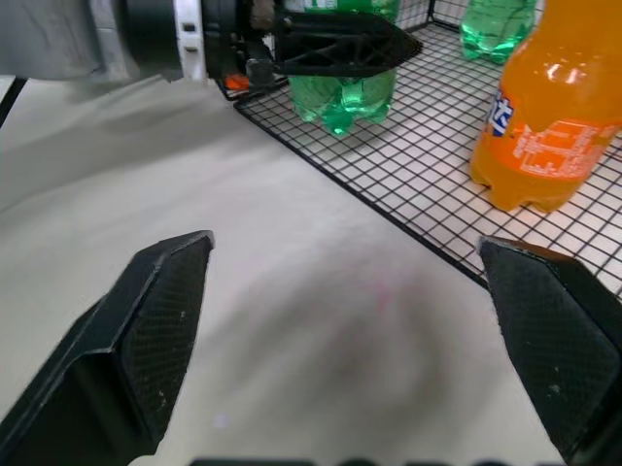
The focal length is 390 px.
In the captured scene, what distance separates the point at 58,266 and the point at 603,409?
0.782 ft

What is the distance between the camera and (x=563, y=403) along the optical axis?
0.069m

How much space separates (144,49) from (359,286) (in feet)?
0.526

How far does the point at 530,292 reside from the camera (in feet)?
0.261

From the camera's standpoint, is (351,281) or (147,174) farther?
(147,174)

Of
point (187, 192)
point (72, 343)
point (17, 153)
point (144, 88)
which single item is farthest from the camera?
point (144, 88)

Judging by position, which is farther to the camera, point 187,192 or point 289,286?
point 187,192

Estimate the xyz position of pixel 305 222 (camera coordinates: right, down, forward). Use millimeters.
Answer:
(0, -5, 225)

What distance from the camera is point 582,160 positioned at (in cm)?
19.4

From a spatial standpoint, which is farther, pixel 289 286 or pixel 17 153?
pixel 17 153

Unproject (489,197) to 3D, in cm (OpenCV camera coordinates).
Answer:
(11.3, -2.1, 23.5)

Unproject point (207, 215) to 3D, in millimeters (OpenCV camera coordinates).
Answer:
(-60, -10, 233)

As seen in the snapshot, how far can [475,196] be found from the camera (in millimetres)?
238

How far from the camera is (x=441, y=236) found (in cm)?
21.6

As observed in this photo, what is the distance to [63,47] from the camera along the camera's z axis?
0.174m

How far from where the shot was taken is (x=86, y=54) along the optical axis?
182 mm

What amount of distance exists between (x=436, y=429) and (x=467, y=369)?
3.0 cm

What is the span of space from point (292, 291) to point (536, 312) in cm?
12.8

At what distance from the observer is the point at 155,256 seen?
0.078 metres

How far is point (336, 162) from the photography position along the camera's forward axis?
26.5 centimetres

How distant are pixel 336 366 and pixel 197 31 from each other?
0.168m

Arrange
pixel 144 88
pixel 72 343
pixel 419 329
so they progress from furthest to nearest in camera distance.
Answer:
pixel 144 88, pixel 419 329, pixel 72 343

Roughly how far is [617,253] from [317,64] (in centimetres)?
18.8
